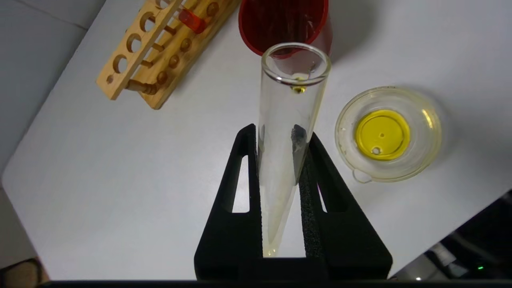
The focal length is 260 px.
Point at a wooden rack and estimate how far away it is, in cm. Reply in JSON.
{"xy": [136, 60], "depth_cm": 29.1}
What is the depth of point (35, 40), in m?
0.41
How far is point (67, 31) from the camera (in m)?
0.43
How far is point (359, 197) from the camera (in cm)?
28.2
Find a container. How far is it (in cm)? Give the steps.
Location: (426, 120)
Opposite edges: (334, 137), (441, 130)
Size in pixels = √((441 - 334)² + (137 - 130)²) = 107 px
Actual size ≈ 10.2 cm
Depth = focal length × actual size / size in pixels = 260 × 10.2 / 107 = 24.8 cm
